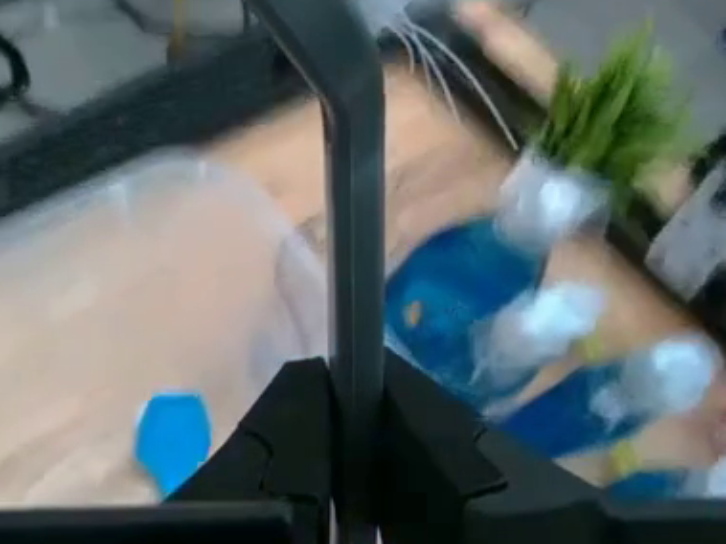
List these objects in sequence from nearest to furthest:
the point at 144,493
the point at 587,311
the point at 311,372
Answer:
the point at 311,372 → the point at 587,311 → the point at 144,493

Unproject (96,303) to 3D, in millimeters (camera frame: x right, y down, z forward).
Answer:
(-164, 20, 365)

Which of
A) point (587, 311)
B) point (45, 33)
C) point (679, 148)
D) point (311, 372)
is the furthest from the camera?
point (45, 33)

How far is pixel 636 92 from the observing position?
435 millimetres

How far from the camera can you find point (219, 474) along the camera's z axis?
0.206ft

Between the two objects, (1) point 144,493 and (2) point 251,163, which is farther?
(2) point 251,163

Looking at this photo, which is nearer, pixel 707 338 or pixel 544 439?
pixel 544 439

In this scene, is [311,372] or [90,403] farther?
[90,403]

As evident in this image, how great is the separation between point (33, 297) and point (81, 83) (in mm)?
1365

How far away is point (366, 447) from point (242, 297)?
332 mm

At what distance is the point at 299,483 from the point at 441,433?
0.020 metres

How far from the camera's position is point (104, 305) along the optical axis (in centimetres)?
36.7

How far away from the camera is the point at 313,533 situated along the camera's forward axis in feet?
0.181

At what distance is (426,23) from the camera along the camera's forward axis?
1.982 feet

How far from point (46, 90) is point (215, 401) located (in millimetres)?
1403

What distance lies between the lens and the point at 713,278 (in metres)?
0.558

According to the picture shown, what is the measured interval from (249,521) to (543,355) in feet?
0.835

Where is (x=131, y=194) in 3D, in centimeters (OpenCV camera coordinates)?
(-9.6, -3.2, 24.5)

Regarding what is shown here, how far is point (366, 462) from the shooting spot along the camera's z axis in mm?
85

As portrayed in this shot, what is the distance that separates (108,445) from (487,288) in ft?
0.729

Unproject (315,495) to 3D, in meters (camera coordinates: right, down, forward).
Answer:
(-0.005, 0.022, 0.060)

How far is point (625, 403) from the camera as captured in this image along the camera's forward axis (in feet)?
0.983

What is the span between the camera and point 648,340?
1.730 ft
